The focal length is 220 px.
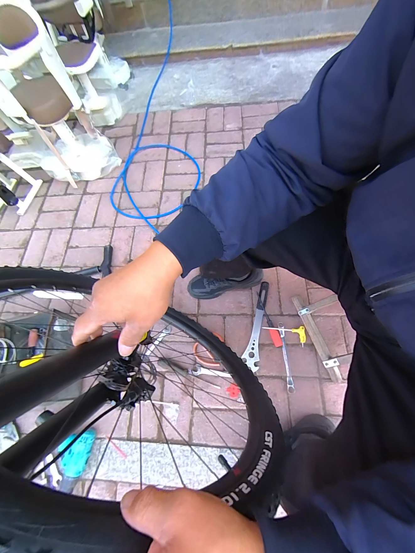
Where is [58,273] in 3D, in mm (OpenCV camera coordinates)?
(-400, -9, 594)

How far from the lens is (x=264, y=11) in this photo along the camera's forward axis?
120.2cm

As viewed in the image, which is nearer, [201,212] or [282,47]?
[201,212]

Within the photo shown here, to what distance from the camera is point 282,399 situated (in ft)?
2.244

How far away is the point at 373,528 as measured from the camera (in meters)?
0.155

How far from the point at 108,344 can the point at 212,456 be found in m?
0.563

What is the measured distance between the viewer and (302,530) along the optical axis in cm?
16.7

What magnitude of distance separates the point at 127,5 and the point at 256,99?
95.6 cm

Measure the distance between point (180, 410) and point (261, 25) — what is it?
1958mm

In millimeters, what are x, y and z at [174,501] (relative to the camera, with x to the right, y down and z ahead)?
(-26, 173, 170)

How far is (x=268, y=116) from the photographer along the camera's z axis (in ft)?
3.683

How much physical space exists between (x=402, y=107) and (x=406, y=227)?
99mm

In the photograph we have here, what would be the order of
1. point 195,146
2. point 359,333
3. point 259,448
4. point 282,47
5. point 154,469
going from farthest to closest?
point 282,47 > point 195,146 > point 154,469 > point 359,333 > point 259,448

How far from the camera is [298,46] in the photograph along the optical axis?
1252 millimetres

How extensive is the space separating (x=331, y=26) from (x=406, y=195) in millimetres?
1708

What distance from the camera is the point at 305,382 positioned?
27.45 inches

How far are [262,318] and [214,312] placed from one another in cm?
17.3

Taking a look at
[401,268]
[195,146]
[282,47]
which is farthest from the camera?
[282,47]

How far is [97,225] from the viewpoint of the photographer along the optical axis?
100.3 cm

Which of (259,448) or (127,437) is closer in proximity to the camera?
(259,448)

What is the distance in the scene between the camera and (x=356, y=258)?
255 mm

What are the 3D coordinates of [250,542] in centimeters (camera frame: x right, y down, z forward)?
(3.0, 18.7, 15.5)

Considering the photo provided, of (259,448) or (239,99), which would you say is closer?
(259,448)
